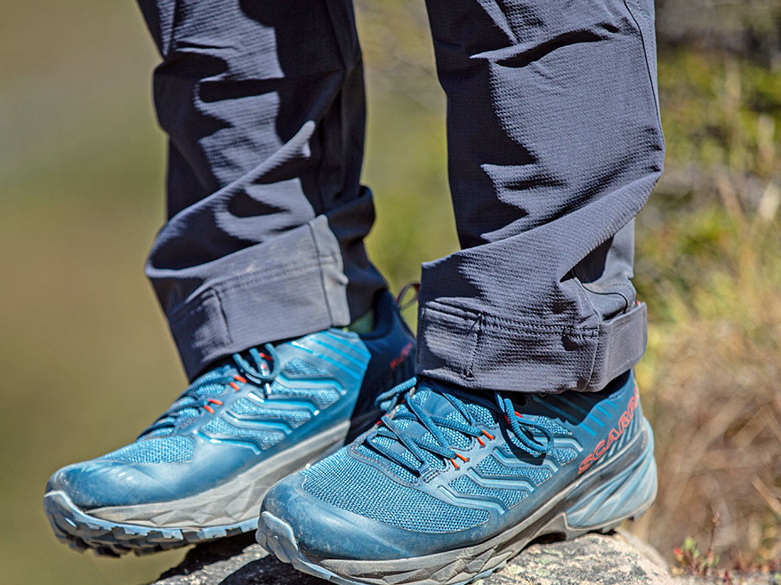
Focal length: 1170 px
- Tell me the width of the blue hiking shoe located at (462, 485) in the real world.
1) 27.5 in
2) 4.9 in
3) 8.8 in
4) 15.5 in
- 2) 4.9 in
